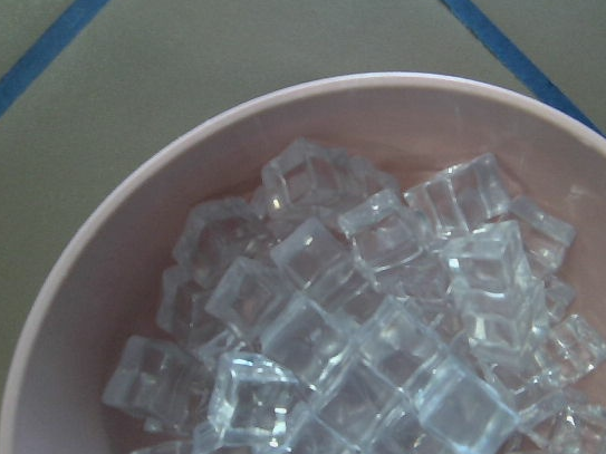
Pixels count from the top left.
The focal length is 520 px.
- the ice at pixel x=252, y=399 width, estimated: 1 inch
- estimated depth of the ice at pixel x=252, y=399: 7 inches
